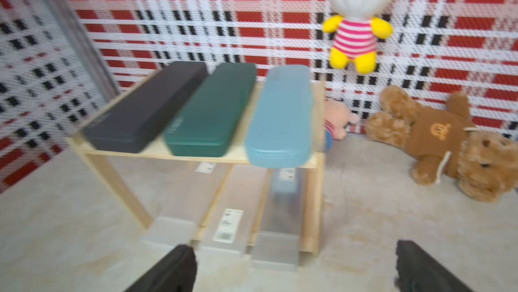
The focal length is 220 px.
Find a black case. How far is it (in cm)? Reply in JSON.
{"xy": [123, 130], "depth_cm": 25.5}
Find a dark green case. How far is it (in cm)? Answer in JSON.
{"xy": [198, 133], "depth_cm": 25.3}
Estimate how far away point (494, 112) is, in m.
0.533
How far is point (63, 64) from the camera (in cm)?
62.6
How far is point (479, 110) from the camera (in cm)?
53.8
